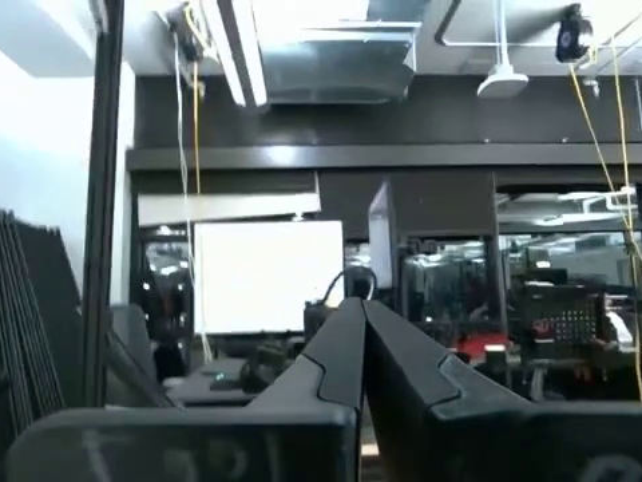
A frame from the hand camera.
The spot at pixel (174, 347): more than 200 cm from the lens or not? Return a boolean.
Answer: true
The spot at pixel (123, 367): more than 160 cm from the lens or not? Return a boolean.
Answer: false
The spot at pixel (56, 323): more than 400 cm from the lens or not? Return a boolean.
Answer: false
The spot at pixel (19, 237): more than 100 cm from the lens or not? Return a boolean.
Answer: true
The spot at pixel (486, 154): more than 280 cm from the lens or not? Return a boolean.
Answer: true
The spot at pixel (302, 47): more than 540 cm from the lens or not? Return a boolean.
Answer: false
